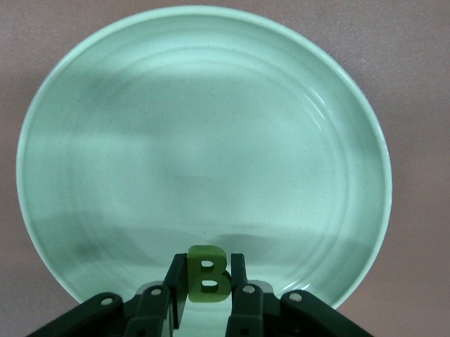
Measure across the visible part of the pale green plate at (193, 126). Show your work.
True span ≈ 18.4 cm
Opposite edges: (18, 150), (388, 159)
Apparent span = √((388 - 18)² + (159 - 150)²) = 370 px
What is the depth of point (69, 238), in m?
0.166
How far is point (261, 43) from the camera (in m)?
0.127
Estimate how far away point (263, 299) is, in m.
0.112
